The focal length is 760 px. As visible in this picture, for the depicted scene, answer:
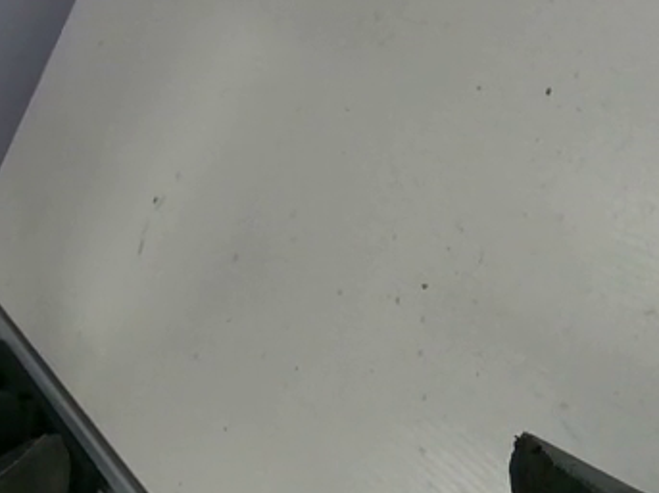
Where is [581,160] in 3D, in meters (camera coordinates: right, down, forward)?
(0.104, -0.035, 0.325)

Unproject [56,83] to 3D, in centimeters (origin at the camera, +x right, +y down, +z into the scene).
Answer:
(-24.0, -14.2, 67.0)

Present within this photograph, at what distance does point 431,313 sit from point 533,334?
5.1 centimetres

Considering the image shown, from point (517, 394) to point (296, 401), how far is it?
121 millimetres

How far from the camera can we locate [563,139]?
33.4 centimetres

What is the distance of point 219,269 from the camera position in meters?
0.453

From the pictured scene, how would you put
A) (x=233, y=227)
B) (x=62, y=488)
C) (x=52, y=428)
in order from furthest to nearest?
(x=52, y=428), (x=233, y=227), (x=62, y=488)

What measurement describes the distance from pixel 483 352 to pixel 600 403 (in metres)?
0.055

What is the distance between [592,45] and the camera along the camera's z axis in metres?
0.339

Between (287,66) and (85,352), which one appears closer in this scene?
(287,66)

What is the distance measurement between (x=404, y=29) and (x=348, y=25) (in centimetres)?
4.3

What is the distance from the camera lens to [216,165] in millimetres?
486

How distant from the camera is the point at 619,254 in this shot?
0.301m

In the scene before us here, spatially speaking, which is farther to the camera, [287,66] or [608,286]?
[287,66]

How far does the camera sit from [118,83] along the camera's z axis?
23.56 inches

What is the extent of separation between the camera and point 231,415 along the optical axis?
410 mm

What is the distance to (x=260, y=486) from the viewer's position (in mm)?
380

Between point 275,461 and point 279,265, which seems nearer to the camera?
point 275,461

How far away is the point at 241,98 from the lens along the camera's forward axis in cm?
49.0

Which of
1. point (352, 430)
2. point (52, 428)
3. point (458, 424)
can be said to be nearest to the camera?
point (458, 424)

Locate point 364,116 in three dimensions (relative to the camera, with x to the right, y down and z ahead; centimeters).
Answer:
(1.8, -6.8, 41.4)

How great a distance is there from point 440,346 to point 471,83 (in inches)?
5.04

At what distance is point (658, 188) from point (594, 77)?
0.061 m
